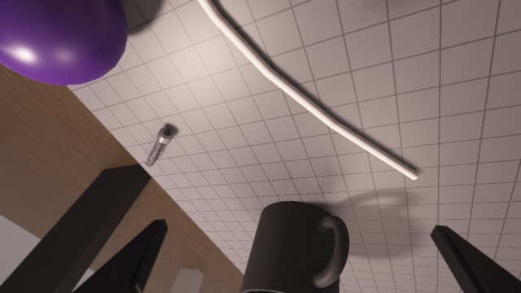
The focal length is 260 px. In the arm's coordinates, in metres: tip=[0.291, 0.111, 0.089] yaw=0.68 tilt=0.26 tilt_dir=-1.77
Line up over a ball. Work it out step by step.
Ball: pixel (62, 38)
Going straight down, the gripper lands at: (317, 96)
Error right in the image ~ -0.113 m
Error up in the image ~ 0.050 m
Image right, in the arm's axes = (cos(yaw), sin(yaw)) = (cos(0.68), sin(0.68)) = (0.778, 0.629)
Image up, in the arm's axes = (-sin(yaw), cos(yaw)) = (-0.629, 0.778)
Move = error right * image right + error up * image up = -0.113 * (0.778, 0.629) + 0.050 * (-0.629, 0.778) = (-0.119, -0.032) m
Goal = tip + move = (0.291, 0.111) + (-0.119, -0.032) = (0.172, 0.079) m
Length of the move = sqrt((-0.119)**2 + (-0.032)**2) = 0.123 m
Lined up before moving (within 0.02 m)? 0.123 >= 0.02, so no
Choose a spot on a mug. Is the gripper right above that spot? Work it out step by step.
Mug: pixel (296, 251)
Going straight down, the gripper lands at: (317, 96)
Error right in the image ~ 0.003 m
Error up in the image ~ -0.118 m
Image right, in the arm's axes = (cos(yaw), sin(yaw)) = (cos(0.68), sin(0.68)) = (0.778, 0.629)
Image up, in the arm's axes = (-sin(yaw), cos(yaw)) = (-0.629, 0.778)
Move = error right * image right + error up * image up = 0.003 * (0.778, 0.629) + (-0.118) * (-0.629, 0.778) = (0.077, -0.090) m
Goal = tip + move = (0.291, 0.111) + (0.077, -0.090) = (0.368, 0.021) m
Length of the move = sqrt(0.077**2 + (-0.090)**2) = 0.118 m
Lined up (within 0.02 m)? 0.118 >= 0.02, so no
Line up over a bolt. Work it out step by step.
Bolt: pixel (162, 141)
Going straight down, the gripper lands at: (317, 96)
Error right in the image ~ -0.119 m
Error up in the image ~ -0.052 m
Image right, in the arm's axes = (cos(yaw), sin(yaw)) = (cos(0.68), sin(0.68)) = (0.778, 0.629)
Image up, in the arm's axes = (-sin(yaw), cos(yaw)) = (-0.629, 0.778)
Move = error right * image right + error up * image up = -0.119 * (0.778, 0.629) + (-0.052) * (-0.629, 0.778) = (-0.060, -0.115) m
Goal = tip + move = (0.291, 0.111) + (-0.060, -0.115) = (0.231, -0.004) m
Length of the move = sqrt((-0.060)**2 + (-0.115)**2) = 0.130 m
Lined up before moving (within 0.02 m)? 0.130 >= 0.02, so no
